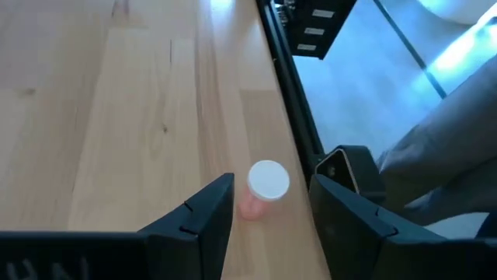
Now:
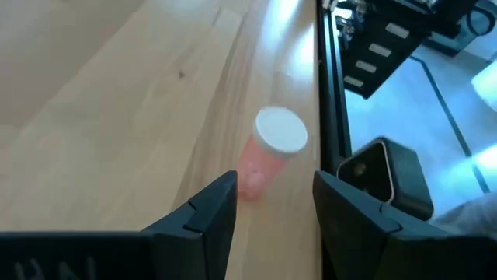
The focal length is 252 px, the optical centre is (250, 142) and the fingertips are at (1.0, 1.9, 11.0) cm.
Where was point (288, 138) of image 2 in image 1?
[277, 187]
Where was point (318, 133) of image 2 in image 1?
[290, 133]
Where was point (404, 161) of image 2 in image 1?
[360, 162]
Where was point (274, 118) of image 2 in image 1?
[262, 171]
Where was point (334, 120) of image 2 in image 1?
[301, 118]
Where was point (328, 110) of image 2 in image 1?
[293, 106]
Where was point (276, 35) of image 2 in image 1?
[227, 45]
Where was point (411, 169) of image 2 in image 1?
[367, 167]
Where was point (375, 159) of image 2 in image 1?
[339, 163]
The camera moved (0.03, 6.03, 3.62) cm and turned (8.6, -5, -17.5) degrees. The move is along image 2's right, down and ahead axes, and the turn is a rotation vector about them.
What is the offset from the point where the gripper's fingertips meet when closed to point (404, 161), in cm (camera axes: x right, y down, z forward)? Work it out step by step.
Same point in image 1: (360, 162)
Lens distortion: small
Without the rotation = (360, 162) rotated by (-8.6, 5, 17.5) degrees = (373, 241)
Parallax in y = 241 − 161 = 80 px
Pixels from centre = 241 − 142 = 99 px
Depth = (focal length × move down − pixels from centre × move ahead) ÷ parallax = (252 × 6.03 − 99 × 3.62) ÷ 80 = (1519.56 − 358.38) ÷ 80 = 1161.18 ÷ 80 = 14.5 cm
Right of the camera = (x − centre x) × depth ÷ focal length = (404 − 250) × 14.5 ÷ 252 = 8.9 cm
Down from the camera = (y − centre y) × depth ÷ focal length = (161 − 142) × 14.5 ÷ 252 = 1.1 cm
From the fingertips = (right, down, depth) − fingertips = (8.9, 1.1, 14.5) − (1.0, 1.9, 11.0) = (7.9, -0.8, 3.5) cm
Is that point where the fingertips would close? no
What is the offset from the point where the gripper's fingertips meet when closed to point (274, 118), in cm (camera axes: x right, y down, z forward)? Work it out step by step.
Same point in image 1: (262, 171)
Lens distortion: small
Without the rotation = (262, 171) rotated by (-8.6, 5, 17.5) degrees = (269, 216)
Parallax in y = 216 − 118 = 98 px
Pixels from centre = 216 − 142 = 74 px
Depth = (focal length × move down − pixels from centre × move ahead) ÷ parallax = (252 × 6.03 − 74 × 3.62) ÷ 98 = (1519.56 − 267.88) ÷ 98 = 1251.68 ÷ 98 = 12.8 cm
Right of the camera = (x − centre x) × depth ÷ focal length = (274 − 250) × 12.8 ÷ 252 = 1.2 cm
Down from the camera = (y − centre y) × depth ÷ focal length = (118 − 142) × 12.8 ÷ 252 = -1.2 cm
From the fingertips = (right, down, depth) − fingertips = (1.2, -1.2, 12.8) − (1.0, 1.9, 11.0) = (0.2, -3.1, 1.8) cm
Is that point where the fingertips would close? no
